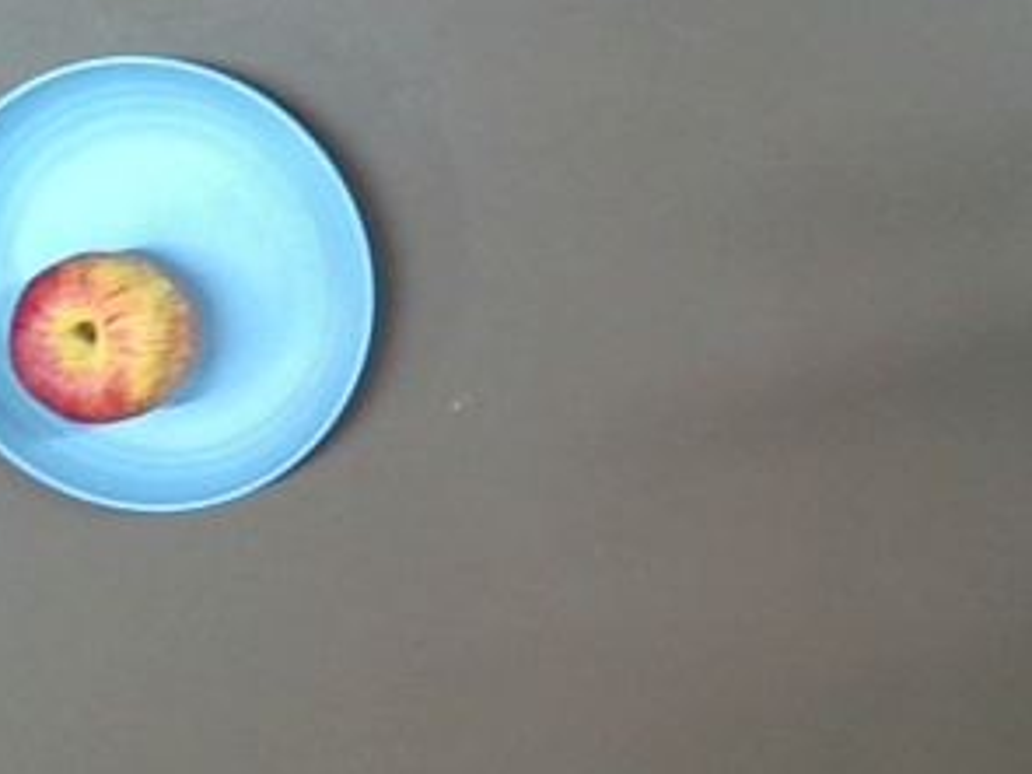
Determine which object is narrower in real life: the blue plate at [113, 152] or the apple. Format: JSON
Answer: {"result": "apple"}
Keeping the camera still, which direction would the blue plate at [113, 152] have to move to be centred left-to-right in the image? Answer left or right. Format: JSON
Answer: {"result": "right"}
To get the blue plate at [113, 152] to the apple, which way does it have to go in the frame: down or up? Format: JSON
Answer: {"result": "down"}
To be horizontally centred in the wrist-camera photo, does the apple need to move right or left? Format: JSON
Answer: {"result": "right"}
